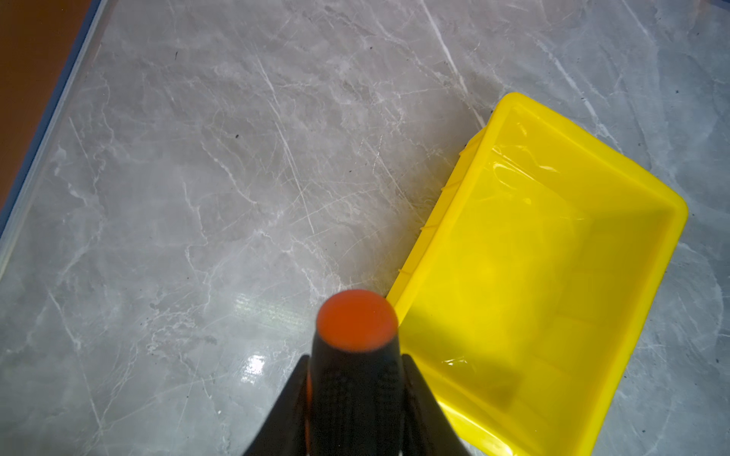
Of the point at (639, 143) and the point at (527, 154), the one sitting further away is the point at (639, 143).
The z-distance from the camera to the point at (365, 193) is 27.3 centimetres.
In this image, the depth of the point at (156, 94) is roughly 27.0 centimetres.
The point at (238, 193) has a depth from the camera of 26.6 centimetres.
